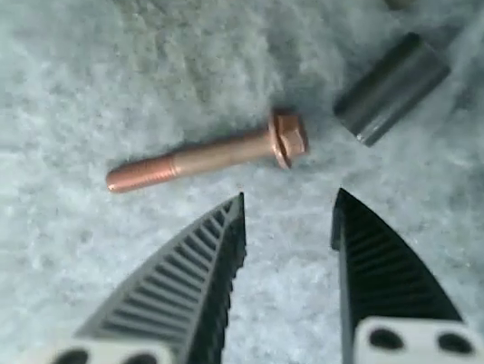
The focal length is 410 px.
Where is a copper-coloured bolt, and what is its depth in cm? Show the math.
Location: (283, 141)
Opposite edges: (141, 160), (305, 137)
Size in the image = √((305 − 141)² + (160 − 137)²) = 166 px
Actual size ≈ 6.2 cm
Distance = focal length × actual size / size in the image = 410 × 6.2 / 166 = 15.3 cm
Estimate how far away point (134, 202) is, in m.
0.163
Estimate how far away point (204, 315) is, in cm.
8.5
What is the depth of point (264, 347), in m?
0.198
